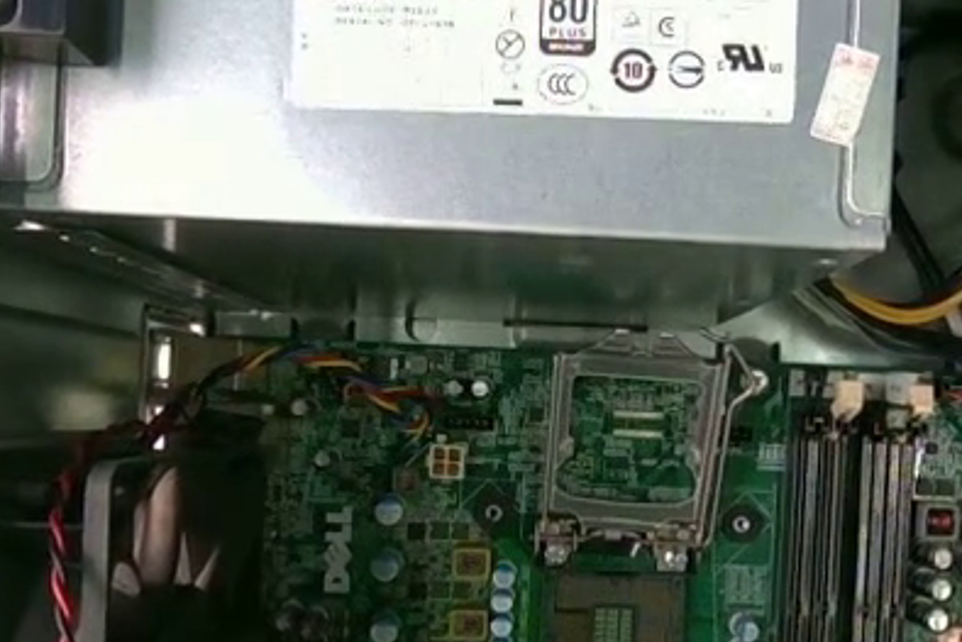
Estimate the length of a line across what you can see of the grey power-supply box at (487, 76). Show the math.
Real span ≈ 13.6 cm
Edge pixels: (3, 76), (892, 76)
Span in pixels = 892 − 3 = 889 px
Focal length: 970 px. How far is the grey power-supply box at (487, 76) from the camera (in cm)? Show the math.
Distance from the camera = focal length × real span ÷ span in pixels = 970 × 13.6 ÷ 889 = 14.8 cm
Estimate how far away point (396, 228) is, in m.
0.151
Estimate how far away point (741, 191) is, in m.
0.150
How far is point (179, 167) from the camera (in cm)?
14.9
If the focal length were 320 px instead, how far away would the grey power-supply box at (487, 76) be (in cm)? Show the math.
Distance from the camera = focal length × real span ÷ span in pixels = 320 × 13.6 ÷ 889 = 4.9 cm
